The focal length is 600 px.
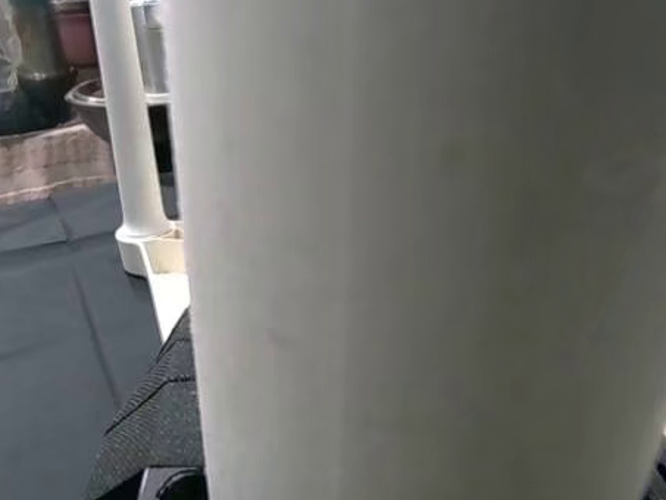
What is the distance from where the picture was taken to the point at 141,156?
48.3cm

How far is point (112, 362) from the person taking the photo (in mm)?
388

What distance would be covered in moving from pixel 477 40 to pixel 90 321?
1.464 ft

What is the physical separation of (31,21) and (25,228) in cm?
57.0

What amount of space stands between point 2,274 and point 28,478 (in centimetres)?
25.9

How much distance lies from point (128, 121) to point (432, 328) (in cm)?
47.2

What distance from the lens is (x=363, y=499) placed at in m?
0.05

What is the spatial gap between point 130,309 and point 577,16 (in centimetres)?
45.3

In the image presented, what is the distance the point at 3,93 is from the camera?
950 mm

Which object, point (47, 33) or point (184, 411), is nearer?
point (184, 411)

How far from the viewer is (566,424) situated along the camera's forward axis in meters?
0.05

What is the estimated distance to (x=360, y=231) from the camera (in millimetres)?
43

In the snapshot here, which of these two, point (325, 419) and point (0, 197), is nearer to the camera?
point (325, 419)

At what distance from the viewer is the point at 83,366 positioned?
384 mm

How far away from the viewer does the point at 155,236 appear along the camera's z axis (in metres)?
0.50

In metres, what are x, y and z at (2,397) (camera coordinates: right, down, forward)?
(-0.208, 0.093, 0.352)

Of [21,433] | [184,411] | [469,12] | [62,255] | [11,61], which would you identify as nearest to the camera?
[469,12]

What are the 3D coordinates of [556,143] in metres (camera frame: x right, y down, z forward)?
(0.014, -0.007, 0.040)

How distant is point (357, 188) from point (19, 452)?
343 mm

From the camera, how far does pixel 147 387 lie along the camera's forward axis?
0.07 metres

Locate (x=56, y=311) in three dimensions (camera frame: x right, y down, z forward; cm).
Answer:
(-21.7, 4.8, 44.5)

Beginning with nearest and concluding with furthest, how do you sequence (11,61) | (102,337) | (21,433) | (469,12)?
(469,12) < (21,433) < (102,337) < (11,61)
